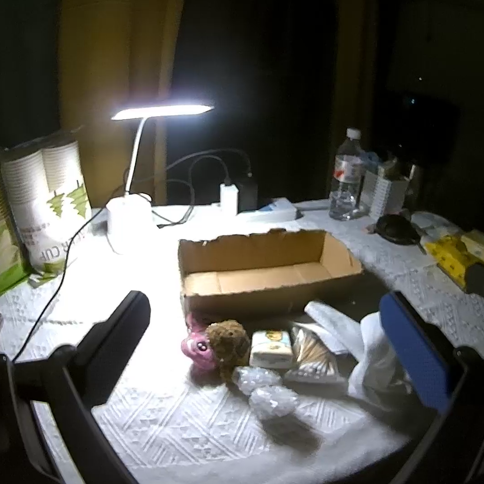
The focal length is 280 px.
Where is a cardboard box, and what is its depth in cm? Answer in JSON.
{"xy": [270, 274], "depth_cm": 46.3}
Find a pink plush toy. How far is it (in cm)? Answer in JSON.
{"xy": [195, 347], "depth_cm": 28.2}
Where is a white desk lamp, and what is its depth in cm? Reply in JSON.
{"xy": [130, 212], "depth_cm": 47.7}
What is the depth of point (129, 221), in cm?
48.2
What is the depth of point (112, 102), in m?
0.51
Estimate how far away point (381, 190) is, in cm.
65.8
